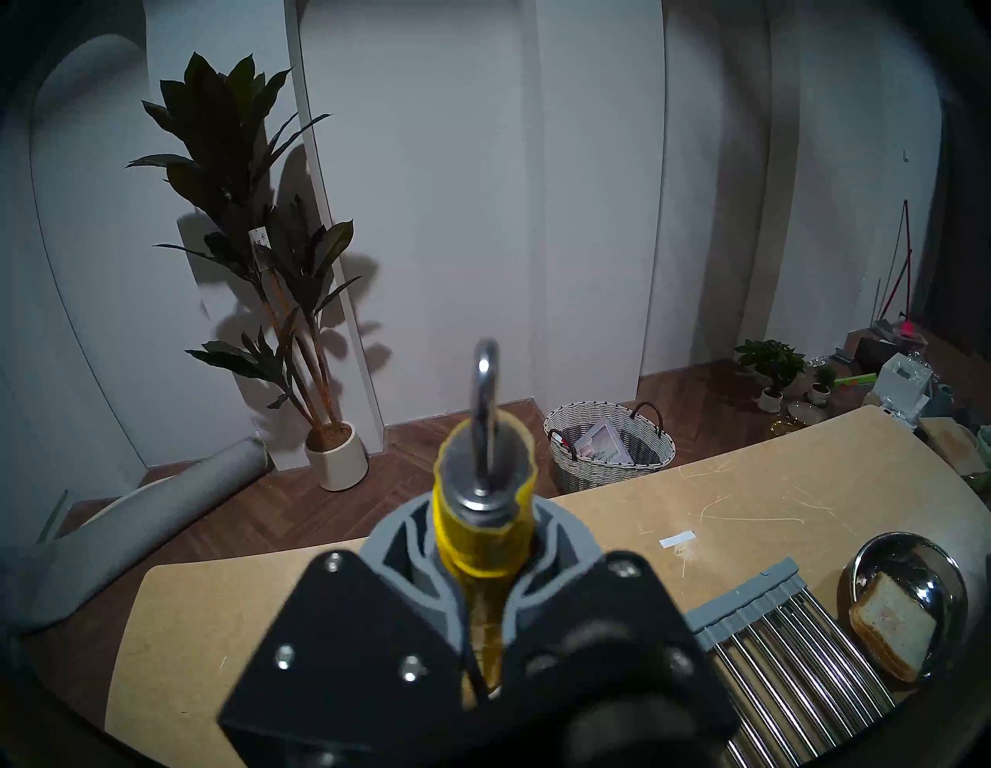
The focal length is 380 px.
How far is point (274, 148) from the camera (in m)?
1.071
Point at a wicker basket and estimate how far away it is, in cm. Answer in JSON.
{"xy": [648, 444], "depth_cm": 124.2}
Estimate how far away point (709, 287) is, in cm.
192.3
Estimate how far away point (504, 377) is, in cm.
191.5
